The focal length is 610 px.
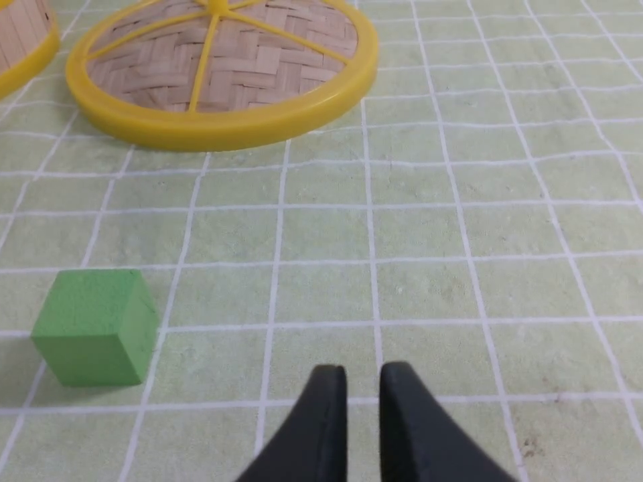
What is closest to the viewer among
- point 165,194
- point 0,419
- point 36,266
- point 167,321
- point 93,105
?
point 0,419

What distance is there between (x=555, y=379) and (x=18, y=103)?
0.392m

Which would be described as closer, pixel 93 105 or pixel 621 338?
pixel 621 338

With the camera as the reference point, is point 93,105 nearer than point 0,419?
No

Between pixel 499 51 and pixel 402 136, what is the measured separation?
0.140 metres

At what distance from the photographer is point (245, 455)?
234mm

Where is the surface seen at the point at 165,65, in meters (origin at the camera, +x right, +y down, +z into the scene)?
(-0.103, -0.117, 0.411)

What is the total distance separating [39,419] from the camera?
251 mm

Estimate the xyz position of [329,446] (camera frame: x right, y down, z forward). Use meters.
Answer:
(0.001, 0.029, 0.086)

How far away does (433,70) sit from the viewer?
448mm

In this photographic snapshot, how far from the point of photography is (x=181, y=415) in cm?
24.8

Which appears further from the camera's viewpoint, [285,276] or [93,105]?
[93,105]

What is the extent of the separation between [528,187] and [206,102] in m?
0.204

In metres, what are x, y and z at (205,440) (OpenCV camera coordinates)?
(-0.045, 0.079, 0.240)

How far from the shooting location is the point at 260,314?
0.285 meters

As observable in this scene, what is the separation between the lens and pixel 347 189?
350 mm

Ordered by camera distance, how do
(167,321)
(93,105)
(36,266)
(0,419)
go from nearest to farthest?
(0,419) → (167,321) → (36,266) → (93,105)

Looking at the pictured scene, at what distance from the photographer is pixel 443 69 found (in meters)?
0.447

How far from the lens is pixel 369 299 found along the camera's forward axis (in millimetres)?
290

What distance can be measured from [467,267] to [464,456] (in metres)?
0.231

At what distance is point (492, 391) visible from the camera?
252 mm

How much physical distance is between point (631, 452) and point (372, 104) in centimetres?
26.9
